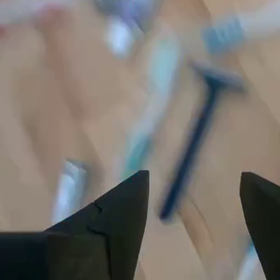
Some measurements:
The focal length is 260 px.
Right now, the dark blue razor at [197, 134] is three inches from the gripper tips.
